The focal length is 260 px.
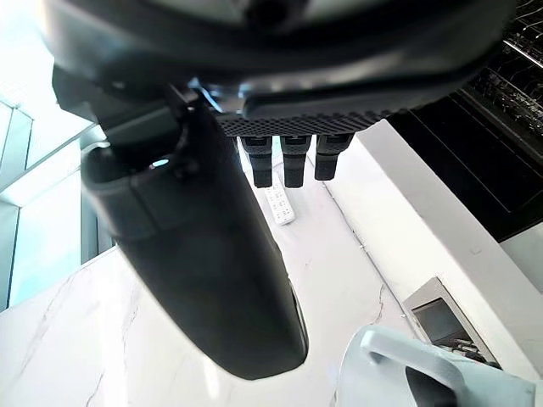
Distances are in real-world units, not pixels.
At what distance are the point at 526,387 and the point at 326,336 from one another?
2.137 feet

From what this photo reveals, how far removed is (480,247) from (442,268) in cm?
5.6

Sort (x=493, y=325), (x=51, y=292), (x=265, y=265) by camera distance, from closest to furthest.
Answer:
1. (x=265, y=265)
2. (x=493, y=325)
3. (x=51, y=292)

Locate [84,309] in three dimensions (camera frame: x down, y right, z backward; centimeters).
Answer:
(41.7, -78.8, -103.3)

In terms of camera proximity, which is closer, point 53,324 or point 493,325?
point 493,325

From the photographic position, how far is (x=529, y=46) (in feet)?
1.084

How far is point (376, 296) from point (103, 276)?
107.0cm

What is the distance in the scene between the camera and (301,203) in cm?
92.2

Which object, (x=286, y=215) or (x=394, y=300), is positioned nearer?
(x=394, y=300)

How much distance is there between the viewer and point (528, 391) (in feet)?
0.449

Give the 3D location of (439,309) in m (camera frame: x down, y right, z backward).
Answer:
(0.122, 0.195, -0.305)

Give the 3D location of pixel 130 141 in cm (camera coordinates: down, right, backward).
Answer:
(-1.3, -2.7, -4.7)

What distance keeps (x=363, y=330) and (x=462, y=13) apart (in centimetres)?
21.0

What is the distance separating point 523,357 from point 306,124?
0.845ft

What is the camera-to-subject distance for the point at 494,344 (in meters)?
0.231

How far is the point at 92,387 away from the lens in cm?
87.0

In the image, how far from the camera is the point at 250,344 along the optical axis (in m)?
0.065

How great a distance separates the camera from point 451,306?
28.2cm

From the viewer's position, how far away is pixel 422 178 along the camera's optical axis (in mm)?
263

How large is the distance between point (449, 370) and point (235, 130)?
0.169 m

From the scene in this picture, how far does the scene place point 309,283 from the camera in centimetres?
80.6

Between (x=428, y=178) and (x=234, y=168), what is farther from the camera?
(x=428, y=178)

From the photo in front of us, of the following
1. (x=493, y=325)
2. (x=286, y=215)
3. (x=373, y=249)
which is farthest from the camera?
(x=286, y=215)
